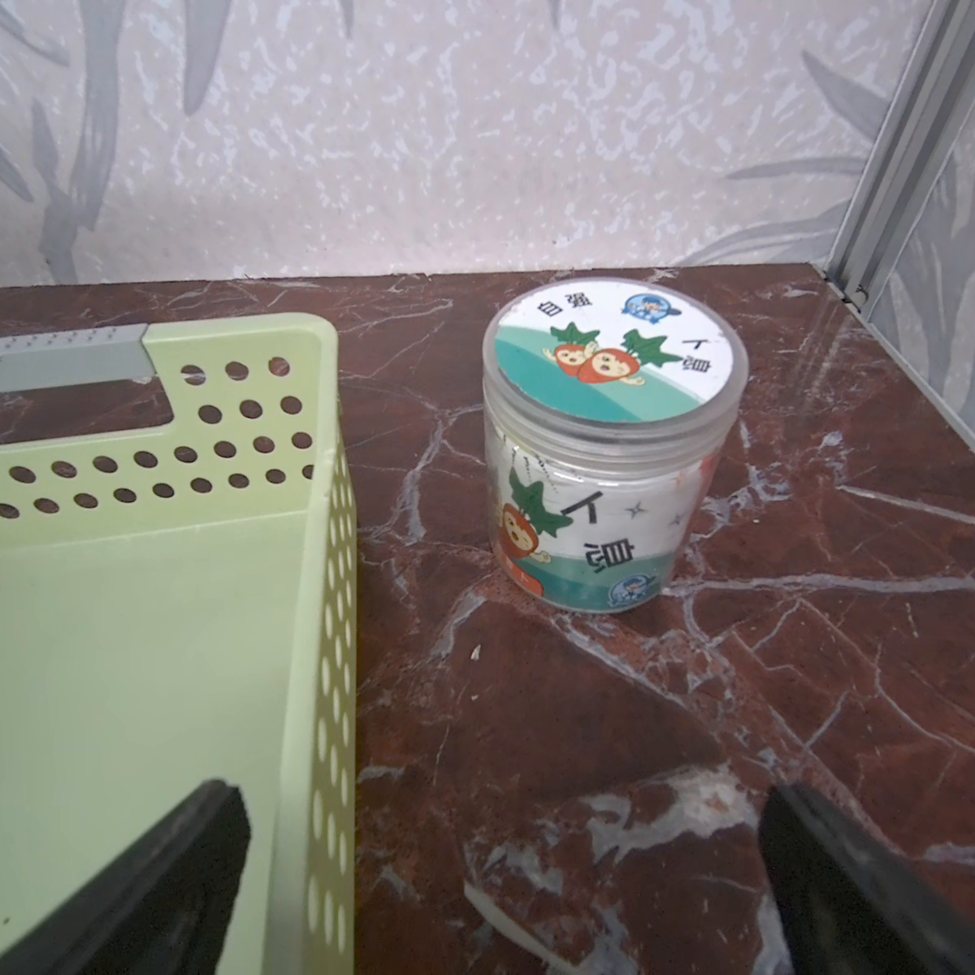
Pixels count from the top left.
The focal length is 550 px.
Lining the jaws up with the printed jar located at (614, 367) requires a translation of three centimetres right and four centimetres up.
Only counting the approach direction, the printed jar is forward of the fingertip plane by ten centimetres.
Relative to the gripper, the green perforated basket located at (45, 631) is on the left.
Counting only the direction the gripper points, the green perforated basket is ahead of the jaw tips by ten centimetres.
